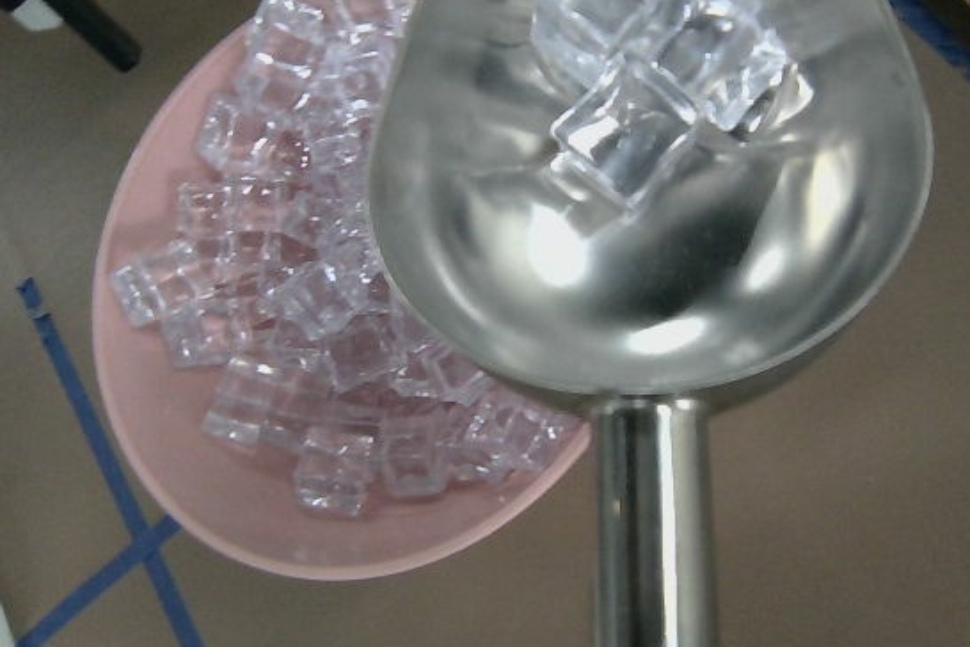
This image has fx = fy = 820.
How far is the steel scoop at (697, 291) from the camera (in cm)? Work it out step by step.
Real size ≈ 7.5 cm
Opposite edges: (402, 291), (874, 291)
Apparent size = 874 - 402 = 472 px
Distance from the camera = focal length × real size / apparent size = 820 × 7.5 / 472 = 13.0 cm
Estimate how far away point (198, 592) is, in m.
0.359
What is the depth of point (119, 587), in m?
0.370
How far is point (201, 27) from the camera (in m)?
0.428
